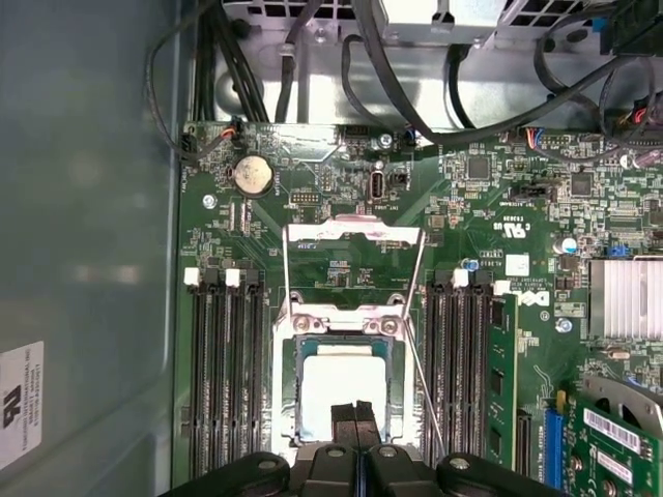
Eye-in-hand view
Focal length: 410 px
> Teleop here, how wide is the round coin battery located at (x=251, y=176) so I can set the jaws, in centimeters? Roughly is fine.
2
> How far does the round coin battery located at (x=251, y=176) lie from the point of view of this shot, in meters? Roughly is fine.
0.22
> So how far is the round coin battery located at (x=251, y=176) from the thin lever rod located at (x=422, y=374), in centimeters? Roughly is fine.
14
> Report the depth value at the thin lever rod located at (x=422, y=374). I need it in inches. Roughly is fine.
9
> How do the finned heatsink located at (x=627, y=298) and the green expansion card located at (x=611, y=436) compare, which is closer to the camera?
green expansion card
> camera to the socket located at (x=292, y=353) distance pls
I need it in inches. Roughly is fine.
9
